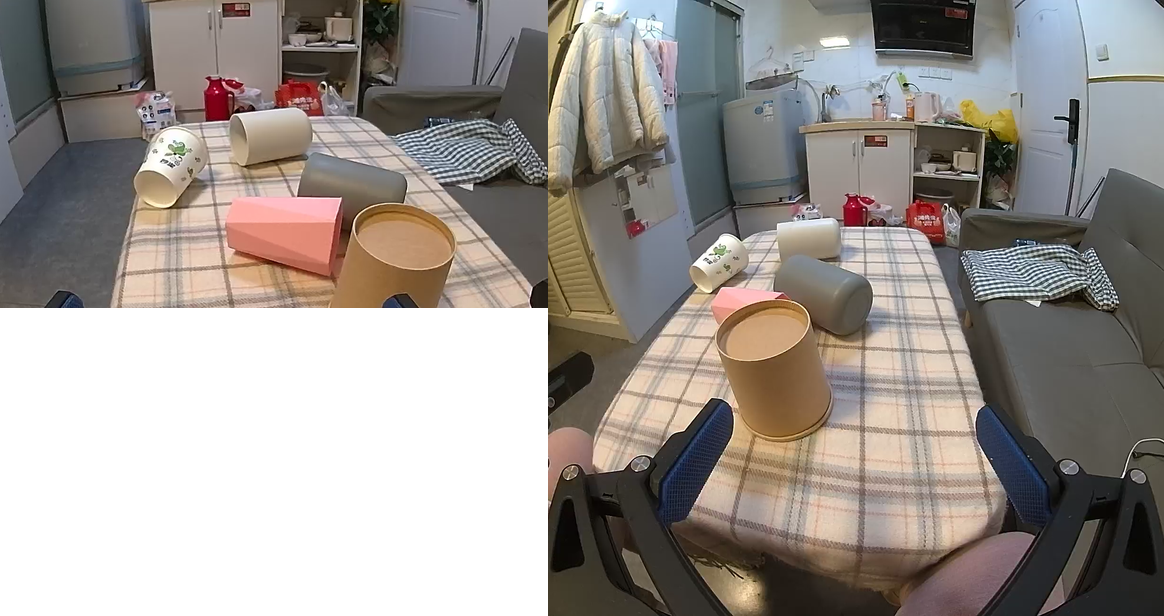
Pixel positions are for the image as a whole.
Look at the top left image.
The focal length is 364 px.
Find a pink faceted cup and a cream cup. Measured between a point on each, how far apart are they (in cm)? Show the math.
Pink faceted cup: pixel (285, 234), depth ~ 29.7 cm
Cream cup: pixel (272, 135), depth ~ 47.0 cm
Offset in the image plane ~ 11.0 cm
Depth offset = 47.0 - 29.7 = 17.3 cm
Total distance = sqrt(offset in the image plane**2 + depth offset**2) = sqrt(11.0**2 + 17.3**2) = 20.5 cm
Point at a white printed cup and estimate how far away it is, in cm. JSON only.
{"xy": [171, 173], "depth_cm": 39.2}
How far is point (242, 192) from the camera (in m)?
0.44
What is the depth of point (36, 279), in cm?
103.0
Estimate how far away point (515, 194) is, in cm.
76.3
